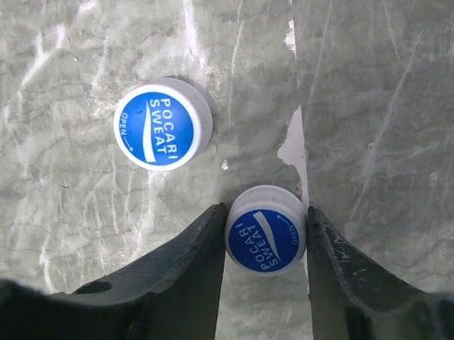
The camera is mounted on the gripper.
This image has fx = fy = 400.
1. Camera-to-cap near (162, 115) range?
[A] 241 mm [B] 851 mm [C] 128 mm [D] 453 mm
C
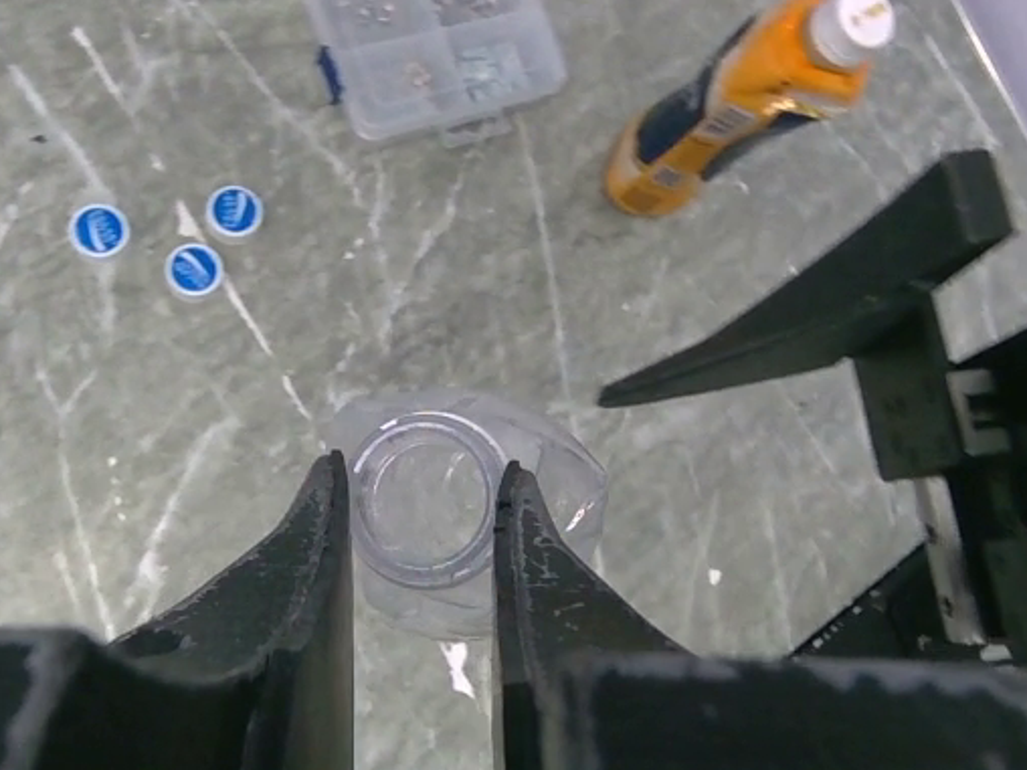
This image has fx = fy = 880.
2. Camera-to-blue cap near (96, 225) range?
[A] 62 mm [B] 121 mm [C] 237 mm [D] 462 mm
D
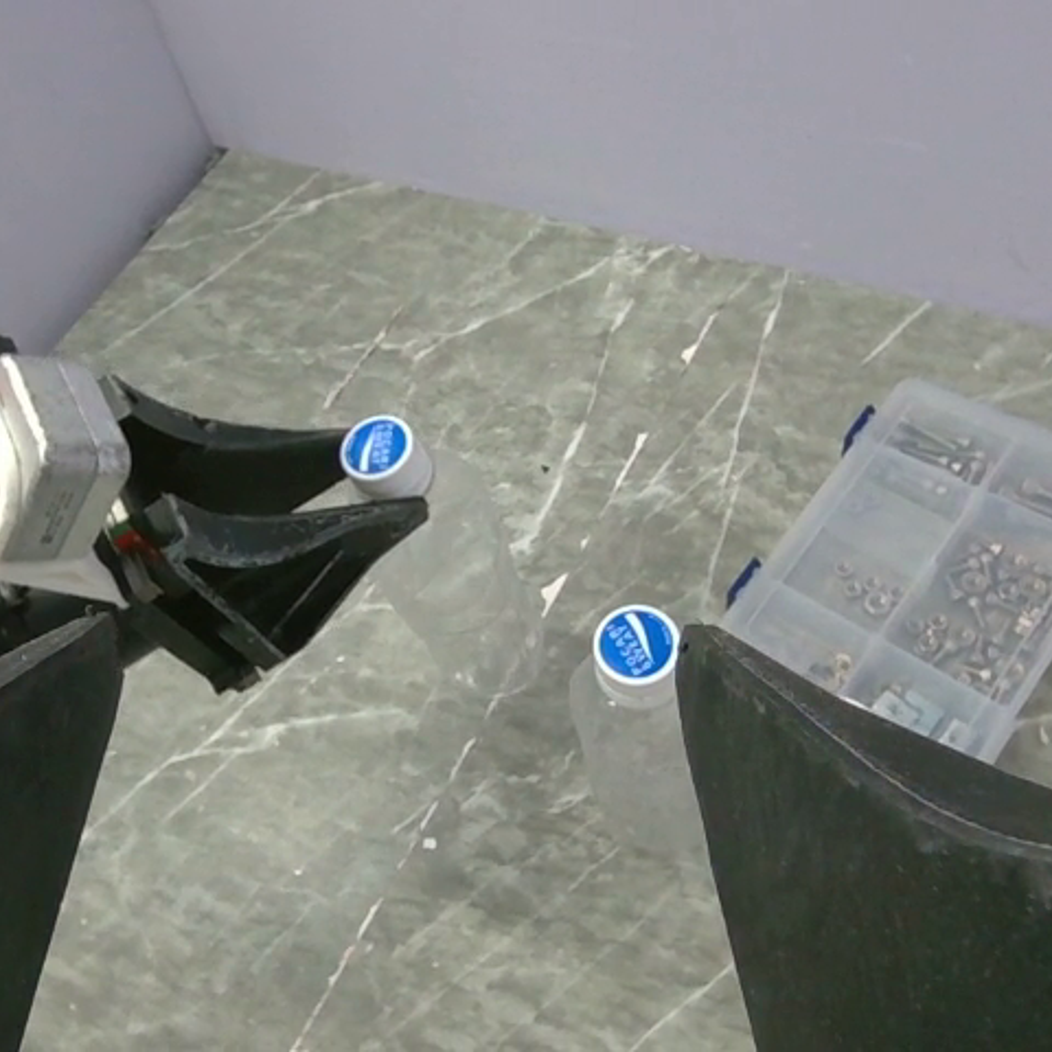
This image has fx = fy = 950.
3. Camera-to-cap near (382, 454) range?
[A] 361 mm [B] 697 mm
A
